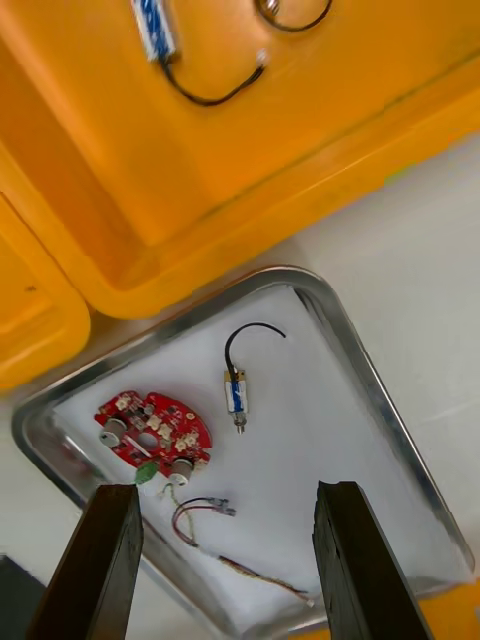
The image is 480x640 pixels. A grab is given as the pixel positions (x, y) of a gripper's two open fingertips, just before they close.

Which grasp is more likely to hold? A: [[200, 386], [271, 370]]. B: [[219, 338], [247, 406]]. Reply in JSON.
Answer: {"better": "A", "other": "finger_hits_object"}

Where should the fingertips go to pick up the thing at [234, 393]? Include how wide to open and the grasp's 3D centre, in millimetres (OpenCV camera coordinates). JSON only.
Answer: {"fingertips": [[213, 400], [261, 398]], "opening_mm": 36, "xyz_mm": [5, 67, 296]}

